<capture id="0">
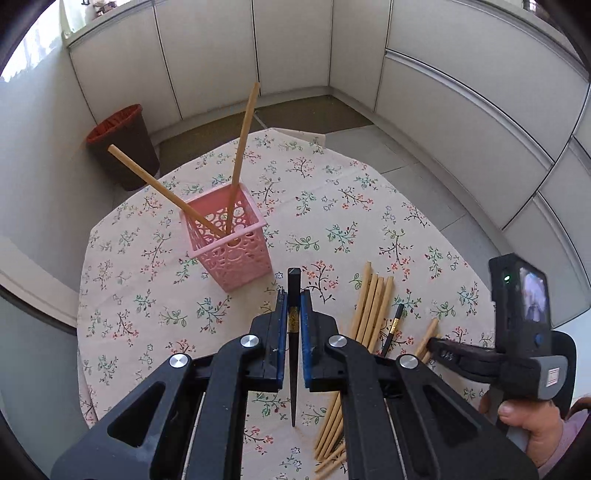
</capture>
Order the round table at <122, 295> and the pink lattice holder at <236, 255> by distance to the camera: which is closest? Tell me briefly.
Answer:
Going with the pink lattice holder.
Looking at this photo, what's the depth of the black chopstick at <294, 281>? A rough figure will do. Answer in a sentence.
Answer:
That's 119 millimeters.
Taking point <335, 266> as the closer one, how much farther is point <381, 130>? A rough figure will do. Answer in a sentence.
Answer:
My estimate is 647 millimeters.
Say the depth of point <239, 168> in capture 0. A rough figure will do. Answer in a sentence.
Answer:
The depth is 229 millimeters.
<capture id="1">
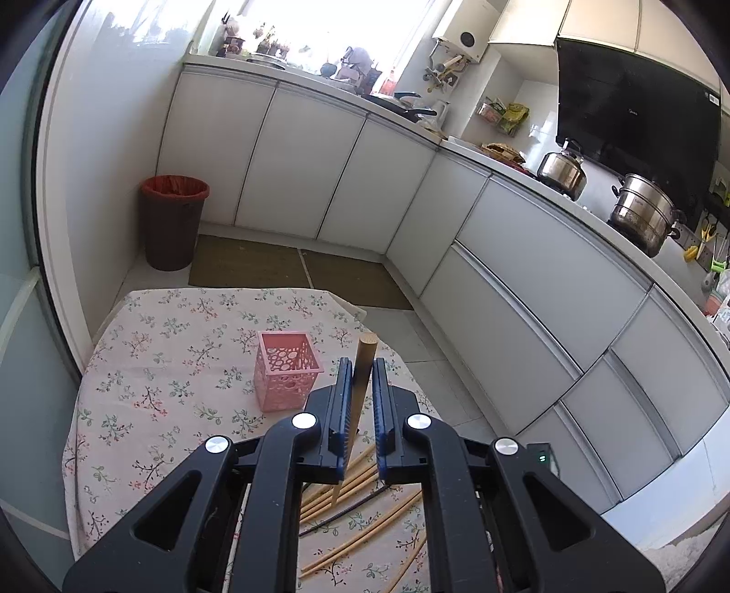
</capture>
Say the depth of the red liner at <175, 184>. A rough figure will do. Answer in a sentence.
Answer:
It's roughly 834 millimeters from the lens.
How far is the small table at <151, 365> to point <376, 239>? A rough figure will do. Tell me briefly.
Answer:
Straight line: 1261 millimeters.
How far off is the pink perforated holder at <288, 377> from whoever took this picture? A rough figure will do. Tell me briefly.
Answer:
338 millimeters or so.
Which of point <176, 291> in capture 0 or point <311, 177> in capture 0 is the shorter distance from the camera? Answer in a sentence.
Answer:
Point <176, 291> in capture 0 is closer.
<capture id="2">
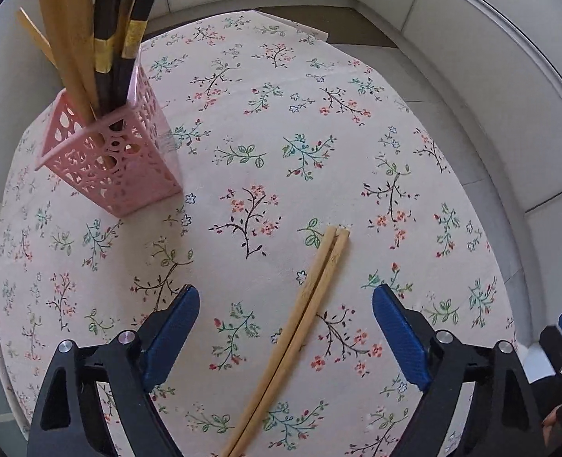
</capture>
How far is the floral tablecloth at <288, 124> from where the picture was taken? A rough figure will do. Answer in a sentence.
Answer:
That's 209 millimeters.
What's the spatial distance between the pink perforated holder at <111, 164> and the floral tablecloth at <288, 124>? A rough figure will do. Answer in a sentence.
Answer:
My estimate is 154 millimeters.
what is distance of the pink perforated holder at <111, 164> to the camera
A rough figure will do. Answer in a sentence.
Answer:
The pink perforated holder at <111, 164> sits about 120 millimeters away.
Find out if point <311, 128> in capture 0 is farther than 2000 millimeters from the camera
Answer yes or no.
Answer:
no
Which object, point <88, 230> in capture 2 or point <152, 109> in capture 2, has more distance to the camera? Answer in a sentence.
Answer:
My answer is point <88, 230> in capture 2.
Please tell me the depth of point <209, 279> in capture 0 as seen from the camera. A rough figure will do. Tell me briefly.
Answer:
Depth: 284 millimeters.
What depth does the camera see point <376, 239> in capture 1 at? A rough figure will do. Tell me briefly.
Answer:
About 1459 millimeters from the camera.
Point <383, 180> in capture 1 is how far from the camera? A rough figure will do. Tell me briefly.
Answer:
About 1239 millimeters.
